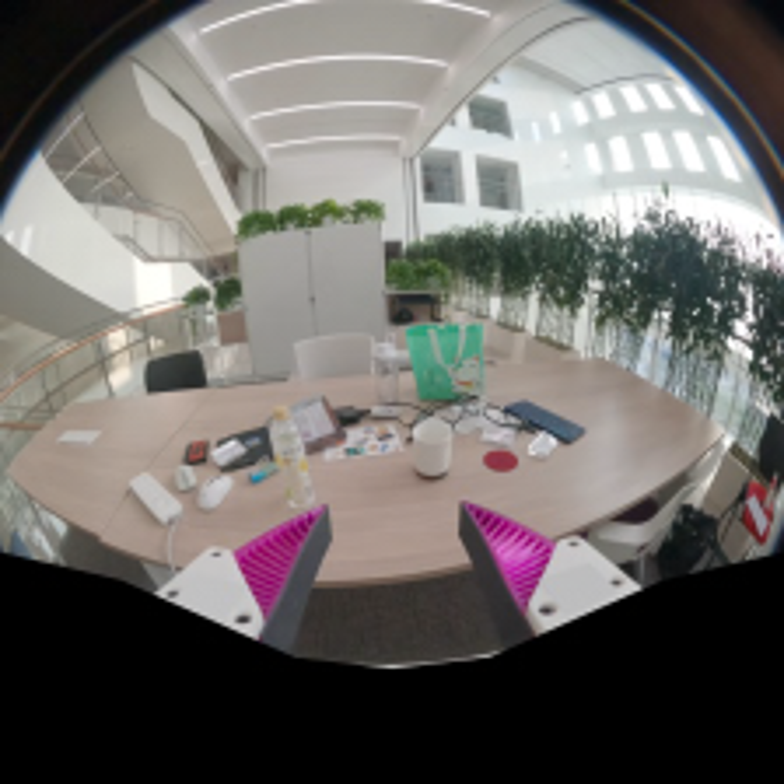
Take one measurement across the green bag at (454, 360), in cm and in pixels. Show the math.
Real size ≈ 24.1 cm
Edge pixels: (412, 363), (482, 359)
Size in the image = √((482 − 412)² + (363 − 359)²) = 70 px
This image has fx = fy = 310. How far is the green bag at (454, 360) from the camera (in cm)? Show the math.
Depth = focal length × real size / size in the image = 310 × 24.1 / 70 = 106.7 cm
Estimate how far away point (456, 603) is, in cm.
106.5
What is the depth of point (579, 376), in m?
1.24
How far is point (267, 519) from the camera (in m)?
0.56
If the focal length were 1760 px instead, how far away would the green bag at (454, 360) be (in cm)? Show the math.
Depth = focal length × real size / size in the image = 1760 × 24.1 / 70 = 605.9 cm
